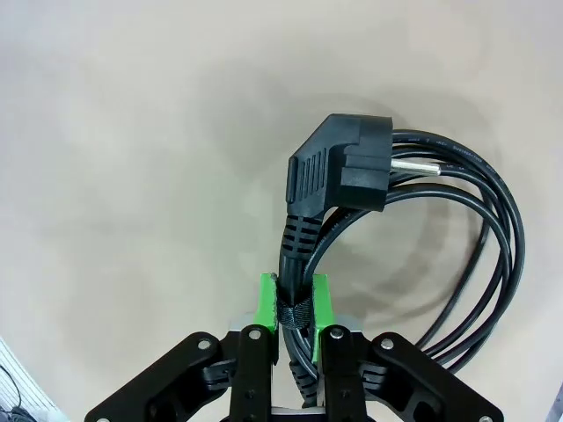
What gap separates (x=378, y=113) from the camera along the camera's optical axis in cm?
16.3

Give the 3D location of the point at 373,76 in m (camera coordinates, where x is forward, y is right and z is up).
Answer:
(0.156, 0.049, 0.077)

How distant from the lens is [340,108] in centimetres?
16.2

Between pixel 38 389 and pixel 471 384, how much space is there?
1.457 feet

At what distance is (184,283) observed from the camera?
0.191m

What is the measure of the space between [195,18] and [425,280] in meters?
0.212

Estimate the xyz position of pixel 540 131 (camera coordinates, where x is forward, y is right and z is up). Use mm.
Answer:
(165, 181, 62)

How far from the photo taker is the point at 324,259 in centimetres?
18.8

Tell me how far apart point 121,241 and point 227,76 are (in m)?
0.117

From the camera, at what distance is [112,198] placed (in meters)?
0.173

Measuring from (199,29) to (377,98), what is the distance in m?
0.104

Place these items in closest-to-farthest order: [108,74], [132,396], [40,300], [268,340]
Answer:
[132,396]
[268,340]
[108,74]
[40,300]

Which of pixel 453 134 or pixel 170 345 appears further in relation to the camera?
pixel 170 345

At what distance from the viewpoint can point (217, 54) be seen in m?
0.151

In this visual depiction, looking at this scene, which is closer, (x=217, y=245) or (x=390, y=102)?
(x=390, y=102)

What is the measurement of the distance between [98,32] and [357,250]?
0.205 meters

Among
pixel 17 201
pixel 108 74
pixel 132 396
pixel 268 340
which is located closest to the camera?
pixel 132 396

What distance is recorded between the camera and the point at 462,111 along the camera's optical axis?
162 mm

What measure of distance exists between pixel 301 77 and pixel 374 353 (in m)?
0.135

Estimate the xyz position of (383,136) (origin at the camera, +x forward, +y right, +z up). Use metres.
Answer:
(0.110, 0.037, 0.030)

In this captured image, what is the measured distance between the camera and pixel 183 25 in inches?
5.70

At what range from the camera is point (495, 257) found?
7.58 inches

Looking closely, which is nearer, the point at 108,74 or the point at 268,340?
the point at 268,340
